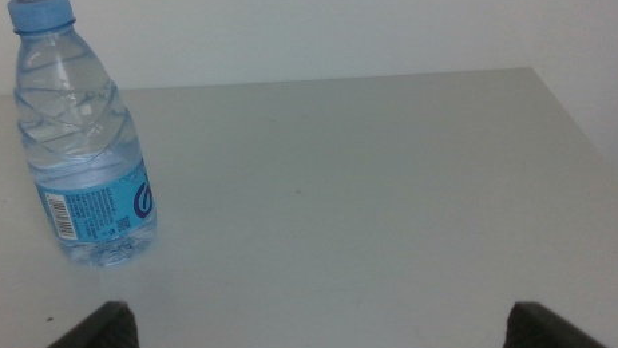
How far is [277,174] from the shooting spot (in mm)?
477

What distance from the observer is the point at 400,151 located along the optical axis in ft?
1.644

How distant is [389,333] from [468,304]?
5.0 centimetres

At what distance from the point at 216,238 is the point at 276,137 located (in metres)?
0.156

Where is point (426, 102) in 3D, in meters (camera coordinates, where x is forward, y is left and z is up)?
(0.590, -0.112, 0.069)

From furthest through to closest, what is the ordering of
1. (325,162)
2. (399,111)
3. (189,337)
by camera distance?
1. (399,111)
2. (325,162)
3. (189,337)

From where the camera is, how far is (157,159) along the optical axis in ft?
1.681

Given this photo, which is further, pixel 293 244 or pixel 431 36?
pixel 431 36

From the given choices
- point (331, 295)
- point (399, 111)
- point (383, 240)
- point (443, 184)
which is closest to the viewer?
point (331, 295)

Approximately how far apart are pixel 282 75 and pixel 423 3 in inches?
6.14

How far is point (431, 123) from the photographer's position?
54.5 centimetres

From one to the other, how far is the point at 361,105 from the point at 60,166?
322 mm

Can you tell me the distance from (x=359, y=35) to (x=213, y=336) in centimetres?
38.3

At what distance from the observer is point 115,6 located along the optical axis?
23.02 inches

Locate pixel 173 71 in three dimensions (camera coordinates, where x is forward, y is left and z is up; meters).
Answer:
(0.622, 0.141, 0.106)

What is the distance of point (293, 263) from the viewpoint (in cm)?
37.8

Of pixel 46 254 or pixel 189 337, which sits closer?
pixel 189 337

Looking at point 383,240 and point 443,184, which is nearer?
point 383,240

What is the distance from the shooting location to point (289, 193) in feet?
1.480

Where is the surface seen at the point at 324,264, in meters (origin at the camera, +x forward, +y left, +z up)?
(0.375, -0.010, -0.056)

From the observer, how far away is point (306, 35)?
0.610m

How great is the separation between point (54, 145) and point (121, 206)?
54 millimetres

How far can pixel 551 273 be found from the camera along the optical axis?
357 mm
